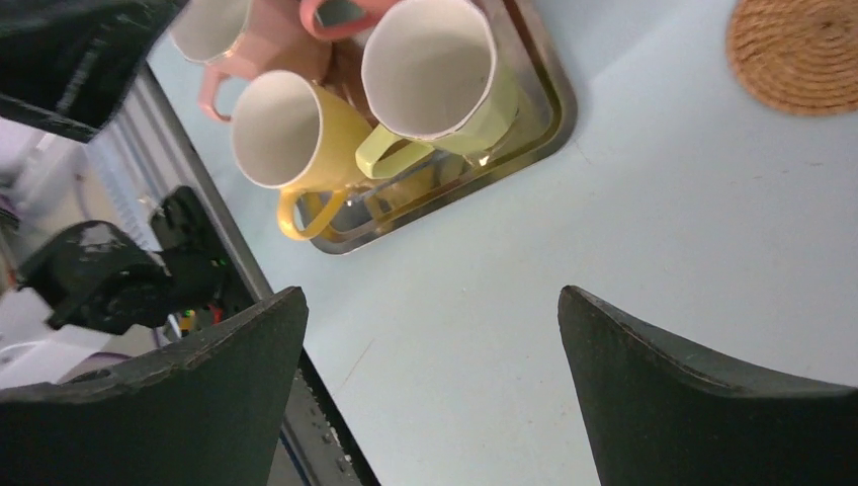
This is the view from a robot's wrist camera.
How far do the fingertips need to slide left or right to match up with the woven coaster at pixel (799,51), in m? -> Roughly 0.231 meters to the right for the woven coaster at pixel (799,51).
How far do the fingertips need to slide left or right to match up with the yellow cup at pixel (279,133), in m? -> Roughly 0.118 meters to the left for the yellow cup at pixel (279,133).
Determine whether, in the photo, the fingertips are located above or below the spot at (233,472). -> In the photo, the fingertips are above the spot at (233,472).
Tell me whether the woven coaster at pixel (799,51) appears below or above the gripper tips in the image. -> In the image, the woven coaster at pixel (799,51) is above the gripper tips.
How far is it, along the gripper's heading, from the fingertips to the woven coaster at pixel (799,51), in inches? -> About 7.3 inches along the axis.
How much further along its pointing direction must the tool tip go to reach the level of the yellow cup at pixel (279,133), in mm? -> About 199 millimeters, forward only.
